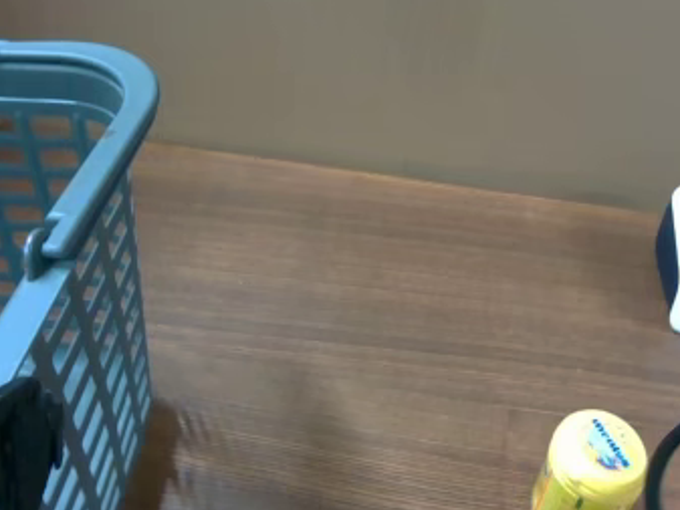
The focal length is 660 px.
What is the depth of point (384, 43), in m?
0.674
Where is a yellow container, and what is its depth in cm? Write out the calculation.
Position in the image: (588, 488)
Opposite edges: (545, 464), (635, 498)
Span in the image = √((635 - 545)² + (498 - 464)²) = 96 px
True span ≈ 5.4 cm
Depth = focal length · true span / span in the image = 660 · 5.4 / 96 = 37.1 cm
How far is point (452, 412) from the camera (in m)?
0.515
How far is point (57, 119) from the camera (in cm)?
40.5
